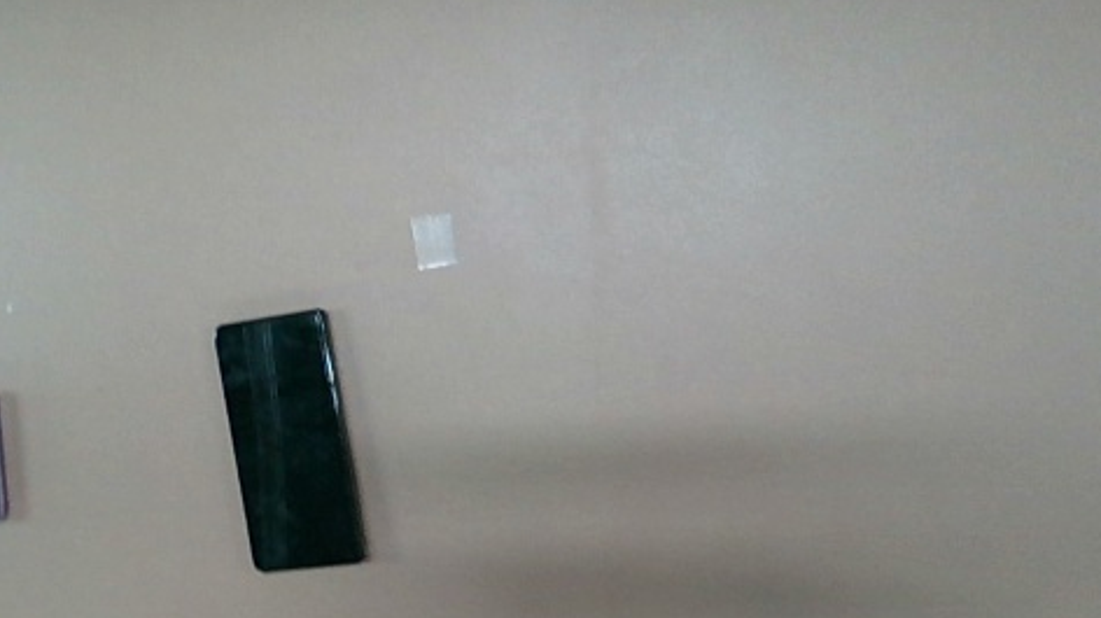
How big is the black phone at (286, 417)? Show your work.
True span ≈ 15.4 cm
Opposite edges: (269, 317), (311, 565)
Span in the image = √((311 - 269)² + (565 - 317)²) = 252 px
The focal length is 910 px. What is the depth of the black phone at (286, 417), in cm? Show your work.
Distance from the camera = focal length · true span / span in the image = 910 · 15.4 / 252 = 55.6 cm
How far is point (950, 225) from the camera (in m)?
0.489
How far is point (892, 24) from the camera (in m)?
0.479
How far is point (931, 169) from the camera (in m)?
0.486
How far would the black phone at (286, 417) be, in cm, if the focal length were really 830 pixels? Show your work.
Distance from the camera = focal length · true span / span in the image = 830 · 15.4 / 252 = 50.7 cm
